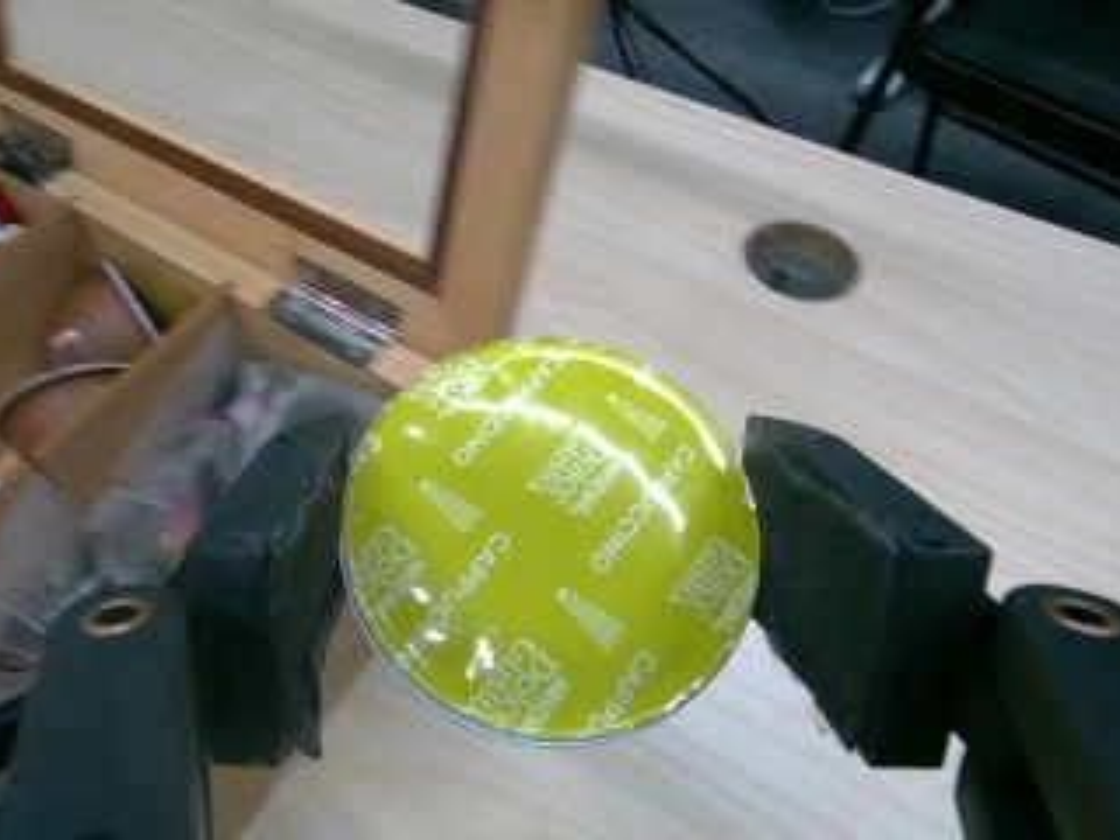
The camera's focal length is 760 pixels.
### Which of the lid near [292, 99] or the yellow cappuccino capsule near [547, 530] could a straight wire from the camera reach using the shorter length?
The yellow cappuccino capsule.

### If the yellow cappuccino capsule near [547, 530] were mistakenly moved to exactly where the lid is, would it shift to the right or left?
Left.

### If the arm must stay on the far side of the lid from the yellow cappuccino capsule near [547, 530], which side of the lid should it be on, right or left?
Left.

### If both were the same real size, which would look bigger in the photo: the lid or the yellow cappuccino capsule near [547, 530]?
The yellow cappuccino capsule.

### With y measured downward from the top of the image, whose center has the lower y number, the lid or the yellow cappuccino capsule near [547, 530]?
The lid.

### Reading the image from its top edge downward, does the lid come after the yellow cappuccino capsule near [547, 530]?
No.

